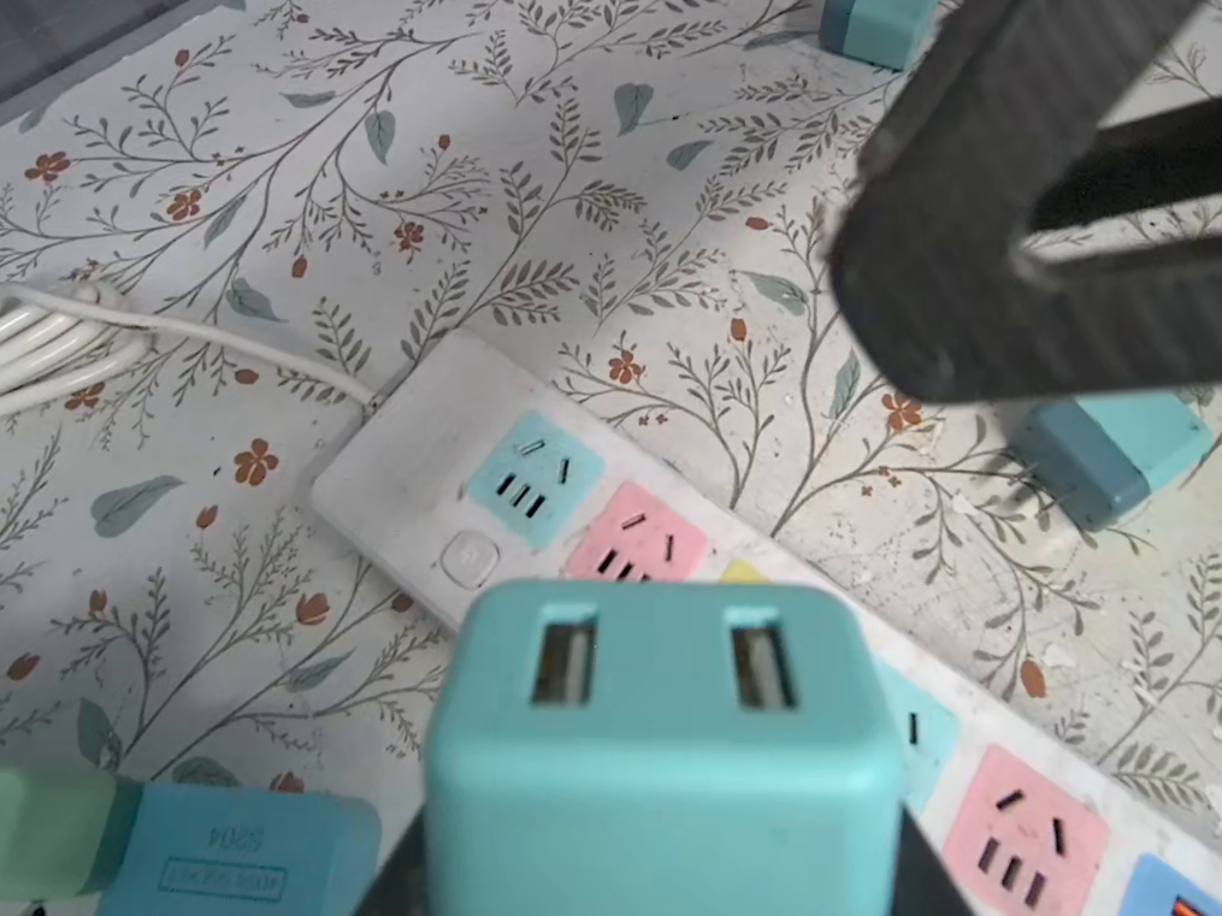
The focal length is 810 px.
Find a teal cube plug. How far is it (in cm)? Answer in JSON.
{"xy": [665, 754], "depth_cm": 6.5}
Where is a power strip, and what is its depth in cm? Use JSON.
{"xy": [479, 488], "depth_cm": 26.4}
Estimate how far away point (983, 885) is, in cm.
20.8
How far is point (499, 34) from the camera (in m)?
0.409
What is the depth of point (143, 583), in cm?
28.6
